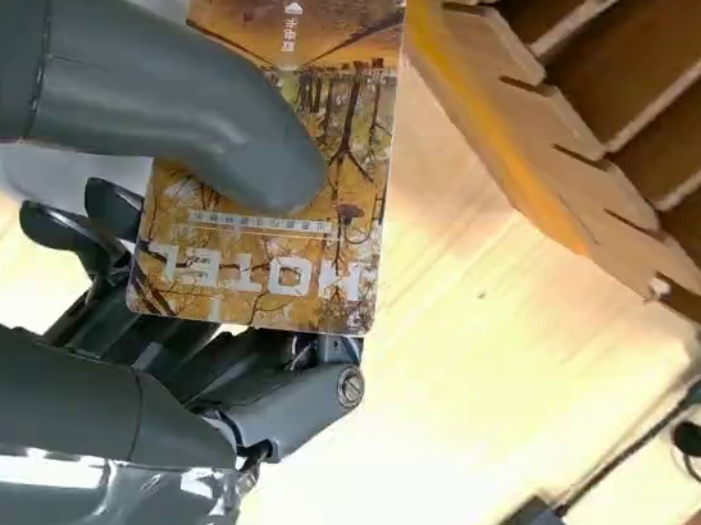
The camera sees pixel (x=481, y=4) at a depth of 14 centimetres.
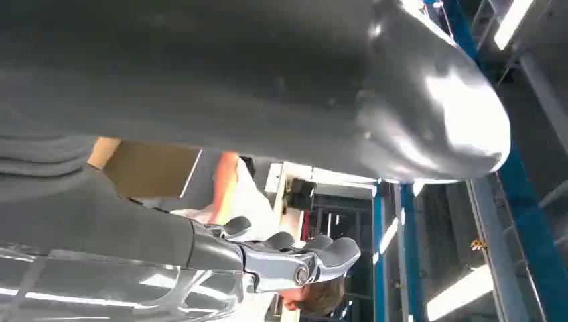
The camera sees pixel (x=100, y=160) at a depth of 59 centimetres.
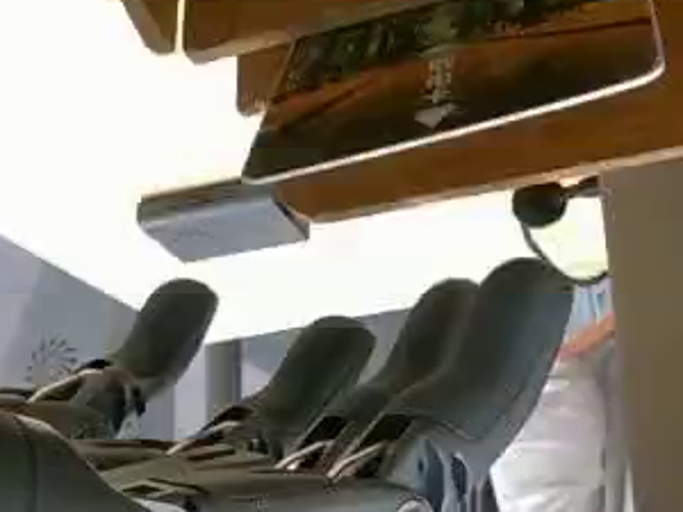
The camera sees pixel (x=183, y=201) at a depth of 45 centimetres.
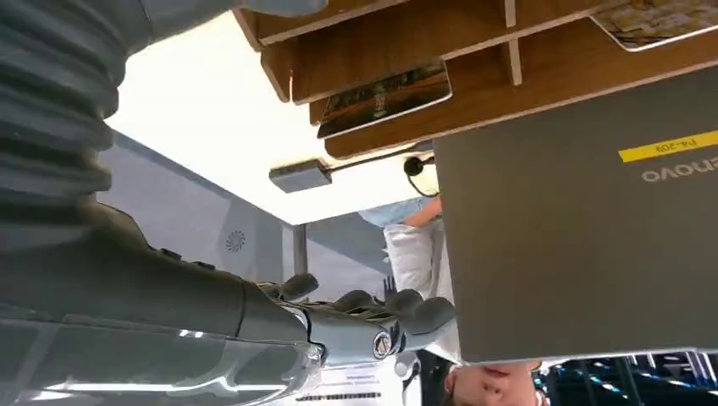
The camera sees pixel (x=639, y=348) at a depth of 21 centimetres.
